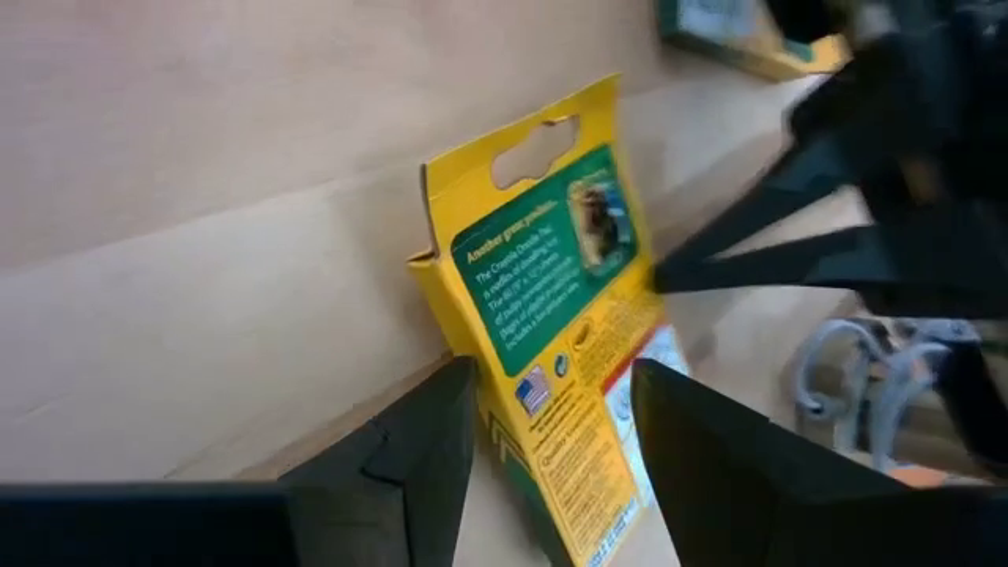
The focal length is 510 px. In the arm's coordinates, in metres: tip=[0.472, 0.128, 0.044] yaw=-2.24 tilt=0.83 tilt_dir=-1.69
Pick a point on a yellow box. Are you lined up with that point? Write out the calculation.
Yellow box: pixel (550, 300)
Spot straight below the gripper: (531, 374)
Gap right in the picture ≈ 0.006 m
Gap up in the picture ≈ 0.017 m
Picture right, in the arm's axes = (cos(yaw), sin(yaw)) = (cos(-2.24), sin(-2.24)) = (-0.620, -0.784)
Picture up, in the arm's axes = (-sin(yaw), cos(yaw)) = (0.784, -0.620)
Move = gap right * picture right + gap up * picture up = 0.006 * (-0.620, -0.784) + 0.017 * (0.784, -0.620) = (0.010, -0.015) m
Goal = tip + move = (0.472, 0.128) + (0.010, -0.015) = (0.482, 0.113) m
Length of the move = sqrt(0.010^2 + (-0.015)^2) = 0.018 m
Lined up (within 0.02 m)? 0.018 < 0.02, so yes
